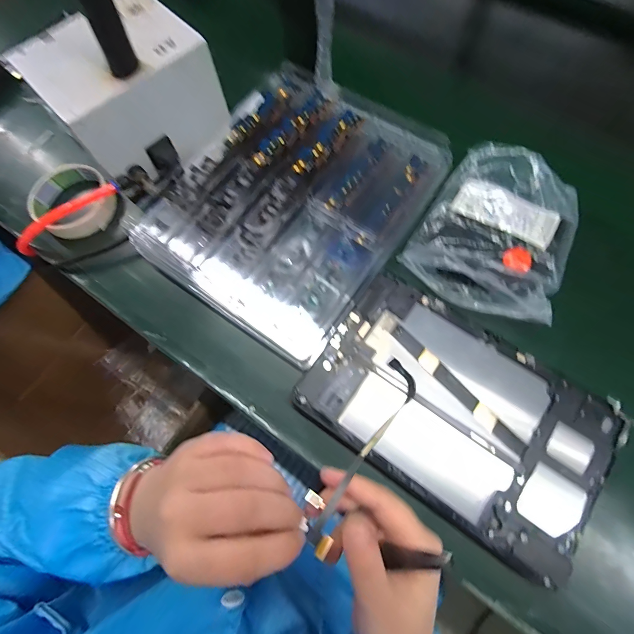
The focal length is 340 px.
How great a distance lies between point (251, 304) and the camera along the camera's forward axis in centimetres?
32.9

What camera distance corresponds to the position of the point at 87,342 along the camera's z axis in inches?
31.70

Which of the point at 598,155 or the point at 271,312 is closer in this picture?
the point at 271,312

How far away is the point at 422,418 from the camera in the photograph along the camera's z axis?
0.291 metres

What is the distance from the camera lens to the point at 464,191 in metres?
0.355

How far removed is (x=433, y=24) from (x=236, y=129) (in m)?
0.760

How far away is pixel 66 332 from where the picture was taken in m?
0.751

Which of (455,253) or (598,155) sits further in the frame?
(598,155)

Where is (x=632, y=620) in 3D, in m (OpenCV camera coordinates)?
(0.240, 0.231, 0.260)

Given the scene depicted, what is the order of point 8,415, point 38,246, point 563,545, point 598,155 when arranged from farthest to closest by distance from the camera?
1. point 598,155
2. point 8,415
3. point 38,246
4. point 563,545

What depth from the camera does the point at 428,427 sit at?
288 mm

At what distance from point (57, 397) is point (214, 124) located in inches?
29.32

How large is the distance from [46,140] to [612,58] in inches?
44.12

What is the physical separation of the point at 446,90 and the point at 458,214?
79.0cm

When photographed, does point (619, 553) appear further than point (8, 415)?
No

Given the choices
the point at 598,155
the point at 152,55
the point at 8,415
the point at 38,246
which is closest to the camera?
the point at 152,55

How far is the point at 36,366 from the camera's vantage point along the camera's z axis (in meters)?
0.730

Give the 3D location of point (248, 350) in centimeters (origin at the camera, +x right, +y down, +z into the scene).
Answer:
(-6.7, 3.2, 33.3)

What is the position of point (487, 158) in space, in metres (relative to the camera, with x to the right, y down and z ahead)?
(0.175, -0.162, 0.352)

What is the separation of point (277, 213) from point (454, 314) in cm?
19.5

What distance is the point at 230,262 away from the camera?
338mm

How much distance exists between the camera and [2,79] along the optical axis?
1.536 feet

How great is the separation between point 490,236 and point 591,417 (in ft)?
0.598
